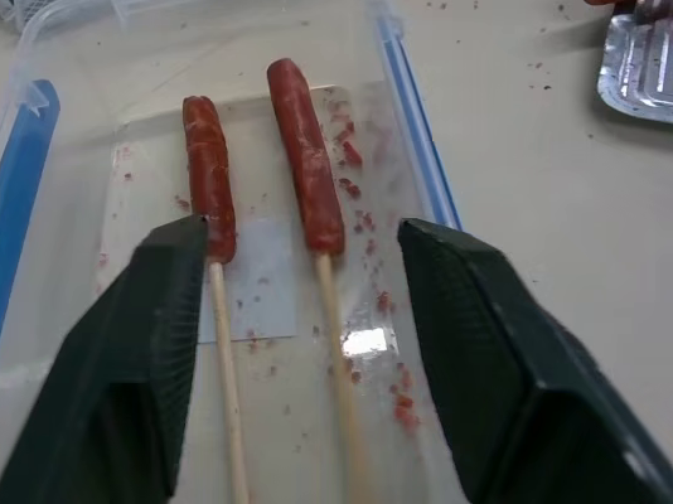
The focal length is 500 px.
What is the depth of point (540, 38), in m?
0.22
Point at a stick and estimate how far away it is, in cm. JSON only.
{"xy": [216, 270], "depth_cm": 17.9}
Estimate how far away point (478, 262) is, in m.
0.07
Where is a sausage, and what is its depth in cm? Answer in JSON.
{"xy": [319, 211], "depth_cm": 17.6}
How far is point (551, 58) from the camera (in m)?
0.21
